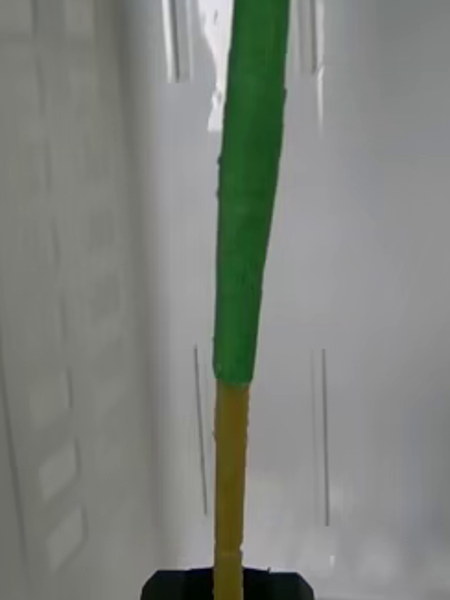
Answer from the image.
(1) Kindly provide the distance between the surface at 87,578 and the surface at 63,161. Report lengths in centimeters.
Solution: 15.0 centimeters
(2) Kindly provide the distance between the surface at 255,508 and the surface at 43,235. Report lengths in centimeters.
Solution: 14.5 centimeters
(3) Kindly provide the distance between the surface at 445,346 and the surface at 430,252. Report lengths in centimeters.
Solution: 3.6 centimeters
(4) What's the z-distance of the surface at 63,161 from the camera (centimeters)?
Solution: 25.1 centimeters
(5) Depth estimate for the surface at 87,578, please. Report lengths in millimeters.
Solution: 271 millimeters
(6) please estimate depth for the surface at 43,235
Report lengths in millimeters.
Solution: 241 millimeters
